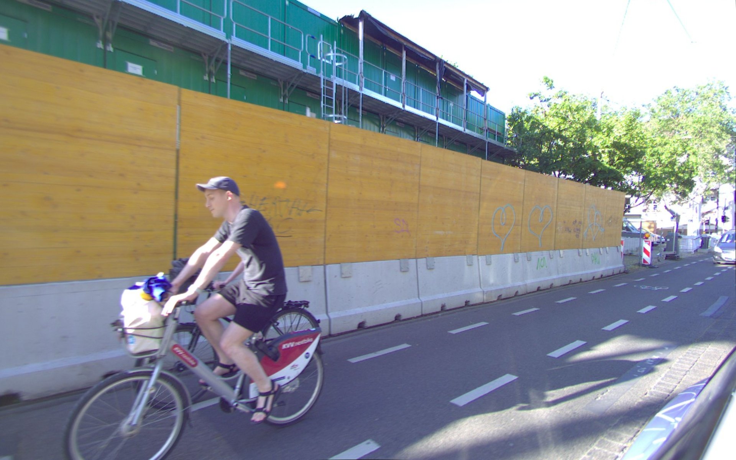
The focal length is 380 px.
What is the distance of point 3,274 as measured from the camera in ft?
11.0

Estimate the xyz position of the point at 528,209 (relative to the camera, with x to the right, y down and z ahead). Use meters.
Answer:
(4.20, -0.40, 9.68)

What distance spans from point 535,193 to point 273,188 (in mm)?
7439

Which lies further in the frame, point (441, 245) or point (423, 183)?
point (441, 245)

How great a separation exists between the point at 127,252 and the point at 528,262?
346 inches

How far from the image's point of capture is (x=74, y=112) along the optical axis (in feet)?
11.9

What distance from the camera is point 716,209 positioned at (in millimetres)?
56370

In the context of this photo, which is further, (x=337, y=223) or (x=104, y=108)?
(x=337, y=223)

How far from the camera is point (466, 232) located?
7857 millimetres

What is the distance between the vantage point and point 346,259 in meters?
5.82

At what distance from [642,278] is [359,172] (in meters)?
11.5

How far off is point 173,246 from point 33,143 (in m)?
1.50

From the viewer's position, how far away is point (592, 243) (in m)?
12.6

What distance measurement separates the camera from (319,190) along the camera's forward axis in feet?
18.0

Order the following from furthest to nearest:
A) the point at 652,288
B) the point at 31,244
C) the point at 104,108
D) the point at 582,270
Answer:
the point at 582,270 > the point at 652,288 > the point at 104,108 > the point at 31,244

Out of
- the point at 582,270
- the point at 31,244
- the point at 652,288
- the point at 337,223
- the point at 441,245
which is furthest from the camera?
the point at 582,270

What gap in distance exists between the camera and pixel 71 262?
3.68m

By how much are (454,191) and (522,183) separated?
110 inches

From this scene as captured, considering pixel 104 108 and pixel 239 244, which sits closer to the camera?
pixel 239 244

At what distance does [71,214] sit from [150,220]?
67 cm

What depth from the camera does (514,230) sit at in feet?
30.3

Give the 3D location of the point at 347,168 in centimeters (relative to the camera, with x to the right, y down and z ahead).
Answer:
(-23, -83, 576)

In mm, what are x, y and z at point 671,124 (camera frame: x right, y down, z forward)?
(43479, -13732, 53691)
